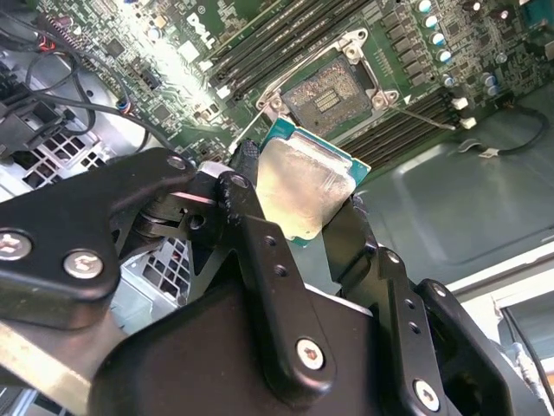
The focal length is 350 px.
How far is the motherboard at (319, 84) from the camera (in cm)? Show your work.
Physical size ~ 34.0 cm
Edges: (125, 84), (543, 84)
Apparent size = 543 - 125 = 418 px
Distance from the camera = focal length * physical size / apparent size = 350 * 34.0 / 418 = 28.5 cm
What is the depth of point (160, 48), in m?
0.265
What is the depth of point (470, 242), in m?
0.222
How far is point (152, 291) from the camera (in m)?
0.307
